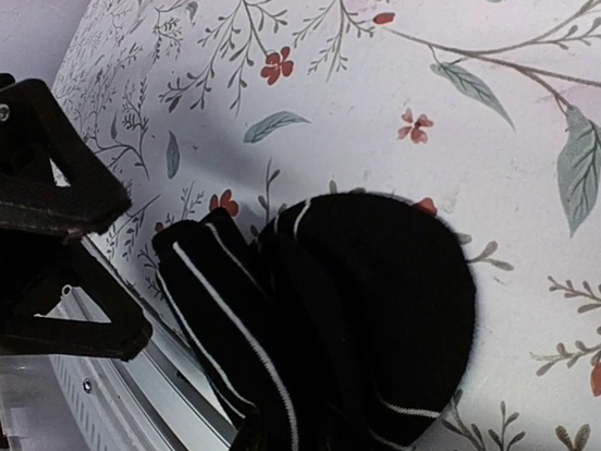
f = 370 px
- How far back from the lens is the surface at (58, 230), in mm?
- Approx. 76 millimetres
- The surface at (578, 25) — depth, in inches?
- Approx. 2.8 inches
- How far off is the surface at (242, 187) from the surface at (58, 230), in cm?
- Approx. 7.4 centimetres
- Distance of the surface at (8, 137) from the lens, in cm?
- Approx. 9.5 centimetres
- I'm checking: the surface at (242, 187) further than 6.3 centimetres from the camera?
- Yes
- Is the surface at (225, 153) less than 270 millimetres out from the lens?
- Yes
